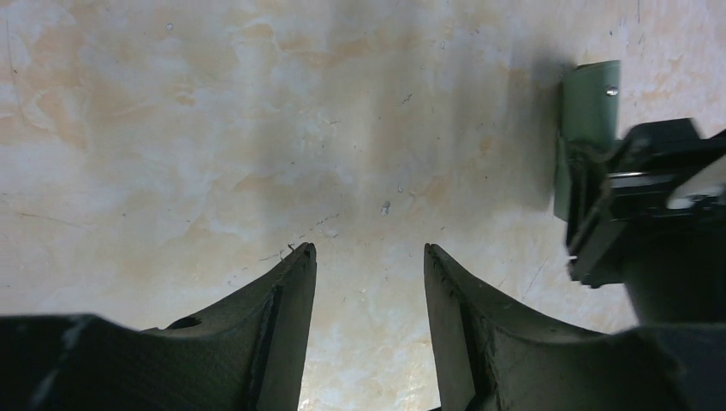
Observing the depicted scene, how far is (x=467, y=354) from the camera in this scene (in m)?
0.083

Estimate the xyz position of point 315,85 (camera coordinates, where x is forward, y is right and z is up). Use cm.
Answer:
(18.6, -2.7, 6.1)

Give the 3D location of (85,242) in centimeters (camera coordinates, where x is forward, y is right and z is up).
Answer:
(15.4, -12.0, -1.6)

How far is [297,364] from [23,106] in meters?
0.138

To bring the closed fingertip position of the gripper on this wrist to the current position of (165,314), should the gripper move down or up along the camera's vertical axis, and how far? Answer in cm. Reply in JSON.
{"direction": "down", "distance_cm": 3.3}

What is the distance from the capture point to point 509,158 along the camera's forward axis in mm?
266

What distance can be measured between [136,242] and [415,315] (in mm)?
176

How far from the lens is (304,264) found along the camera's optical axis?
0.397 ft

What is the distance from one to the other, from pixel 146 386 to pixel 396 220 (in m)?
0.193

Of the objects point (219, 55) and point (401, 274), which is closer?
point (219, 55)

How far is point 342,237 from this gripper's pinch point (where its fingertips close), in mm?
67

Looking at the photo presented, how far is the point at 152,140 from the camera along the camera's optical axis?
0.158 meters

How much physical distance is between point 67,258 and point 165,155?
58 millimetres

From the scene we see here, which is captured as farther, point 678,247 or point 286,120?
point 286,120

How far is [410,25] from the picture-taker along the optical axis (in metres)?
0.204

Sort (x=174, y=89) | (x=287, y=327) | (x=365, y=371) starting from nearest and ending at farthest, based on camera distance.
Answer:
(x=287, y=327), (x=174, y=89), (x=365, y=371)

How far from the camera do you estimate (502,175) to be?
26.6 cm

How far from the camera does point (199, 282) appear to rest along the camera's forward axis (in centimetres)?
18.1

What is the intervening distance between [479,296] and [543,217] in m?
0.240

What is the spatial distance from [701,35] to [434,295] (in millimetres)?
426

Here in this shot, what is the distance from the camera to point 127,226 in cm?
16.0

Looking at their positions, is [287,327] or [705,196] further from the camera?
[705,196]

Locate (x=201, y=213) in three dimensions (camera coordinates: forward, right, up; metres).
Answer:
(0.174, -0.079, -0.004)

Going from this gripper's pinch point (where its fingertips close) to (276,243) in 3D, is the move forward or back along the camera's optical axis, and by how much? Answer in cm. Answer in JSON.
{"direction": "forward", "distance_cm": 4.7}

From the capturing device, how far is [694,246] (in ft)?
0.457

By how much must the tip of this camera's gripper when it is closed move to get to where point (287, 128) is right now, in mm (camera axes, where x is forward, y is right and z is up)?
(35, -41, 58)

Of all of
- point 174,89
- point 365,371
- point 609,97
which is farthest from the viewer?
point 365,371
